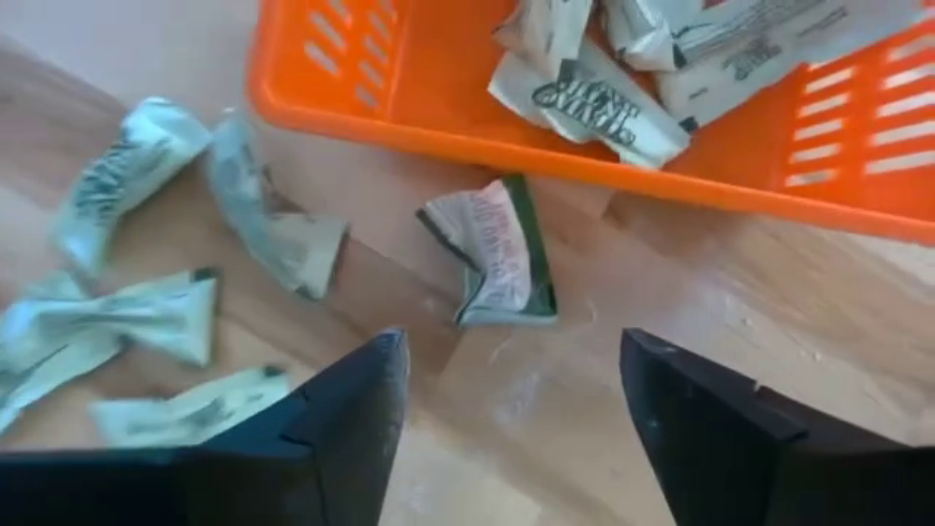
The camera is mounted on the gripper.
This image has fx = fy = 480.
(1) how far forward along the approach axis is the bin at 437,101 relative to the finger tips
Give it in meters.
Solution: 0.063
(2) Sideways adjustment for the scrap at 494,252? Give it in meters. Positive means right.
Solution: -0.004
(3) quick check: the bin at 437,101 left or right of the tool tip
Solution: left
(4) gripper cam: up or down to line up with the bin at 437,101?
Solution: up
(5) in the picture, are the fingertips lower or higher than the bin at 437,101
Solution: lower
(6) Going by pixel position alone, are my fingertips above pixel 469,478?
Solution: yes
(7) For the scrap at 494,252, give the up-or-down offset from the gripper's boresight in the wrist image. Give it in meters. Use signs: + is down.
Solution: -0.007
